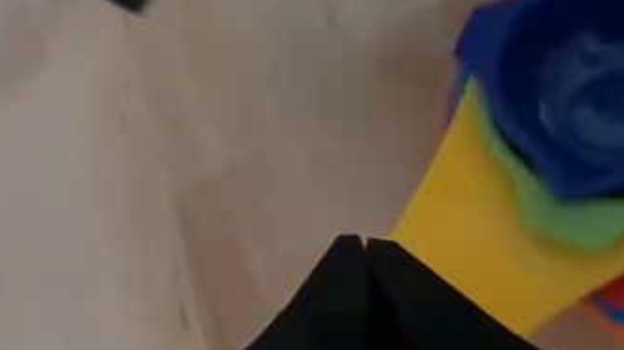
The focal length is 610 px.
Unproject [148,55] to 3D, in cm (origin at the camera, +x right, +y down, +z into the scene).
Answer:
(-7.4, -5.4, 27.7)

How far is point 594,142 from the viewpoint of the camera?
12.9 cm

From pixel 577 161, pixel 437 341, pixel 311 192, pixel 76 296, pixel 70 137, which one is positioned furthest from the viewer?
pixel 70 137

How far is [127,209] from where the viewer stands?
0.251m

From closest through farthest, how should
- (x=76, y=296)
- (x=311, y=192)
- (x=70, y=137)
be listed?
(x=311, y=192) → (x=76, y=296) → (x=70, y=137)

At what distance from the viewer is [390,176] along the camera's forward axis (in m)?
0.214

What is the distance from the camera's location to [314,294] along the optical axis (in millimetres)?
80

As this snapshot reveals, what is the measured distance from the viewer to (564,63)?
0.450ft

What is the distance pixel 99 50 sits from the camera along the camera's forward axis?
11.42 inches

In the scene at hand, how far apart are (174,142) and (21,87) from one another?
0.340 ft

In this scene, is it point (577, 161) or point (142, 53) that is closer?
point (577, 161)

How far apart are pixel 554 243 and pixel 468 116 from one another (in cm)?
3.4

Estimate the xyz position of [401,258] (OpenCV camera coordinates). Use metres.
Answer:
(0.014, 0.013, 0.093)

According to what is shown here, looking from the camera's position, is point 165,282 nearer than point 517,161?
No

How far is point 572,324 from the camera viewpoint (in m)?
0.177

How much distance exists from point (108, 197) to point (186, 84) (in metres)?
0.058

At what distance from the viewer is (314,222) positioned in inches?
8.59

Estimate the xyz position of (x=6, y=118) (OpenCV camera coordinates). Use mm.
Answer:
(-149, -28, 298)

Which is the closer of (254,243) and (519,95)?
(519,95)

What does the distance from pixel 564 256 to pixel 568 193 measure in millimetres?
15

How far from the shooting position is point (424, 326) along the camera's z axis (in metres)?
0.071

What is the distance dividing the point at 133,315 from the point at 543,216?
16.2cm

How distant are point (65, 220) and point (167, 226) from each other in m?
0.053
